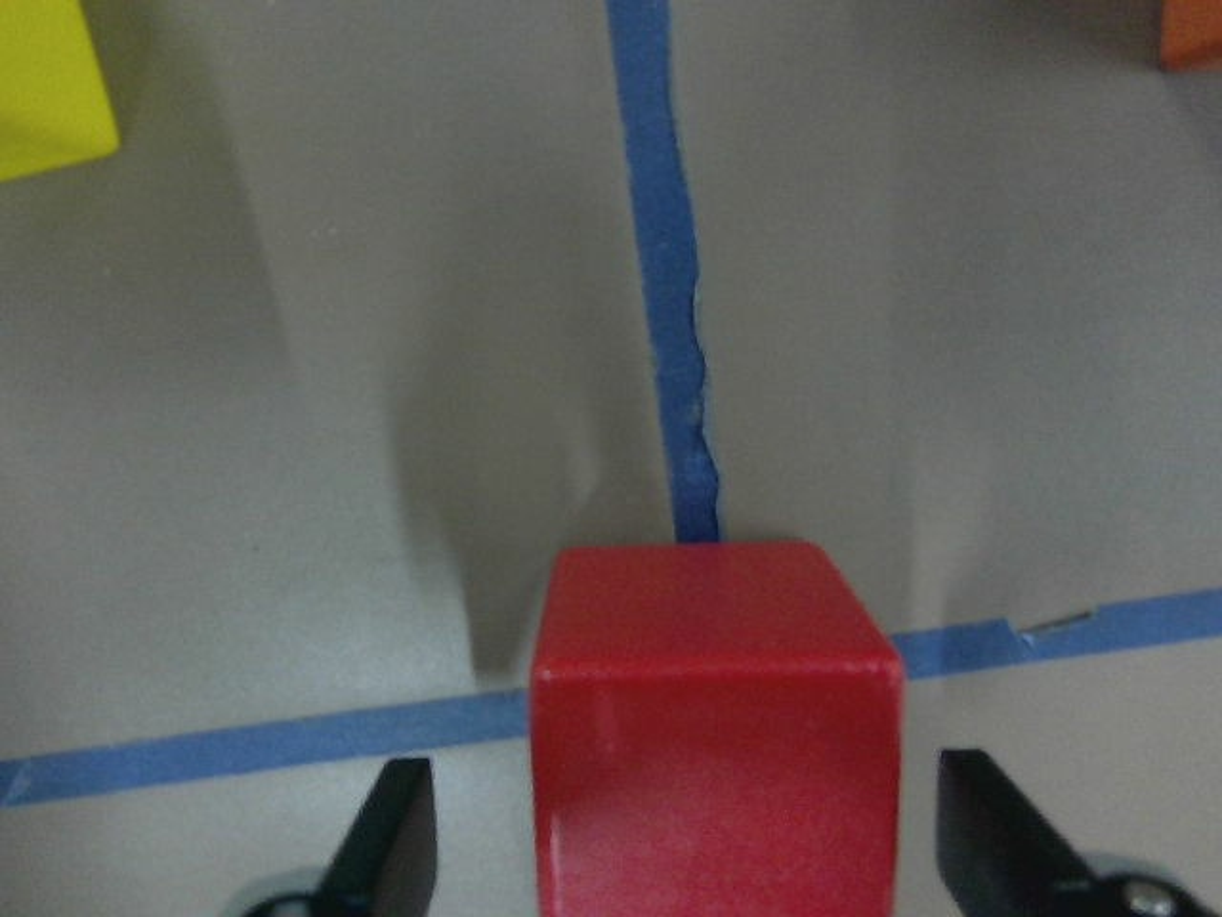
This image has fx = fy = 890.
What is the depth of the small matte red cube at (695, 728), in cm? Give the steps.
Real size: about 4.8 cm
Endpoints: (529, 728), (902, 728)
Apparent size = 902 - 529 = 373 px
Distance from the camera = focal length * real size / apparent size = 890 * 4.8 / 373 = 11.5 cm
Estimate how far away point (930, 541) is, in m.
0.161
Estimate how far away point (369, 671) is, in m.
0.166
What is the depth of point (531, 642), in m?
0.165
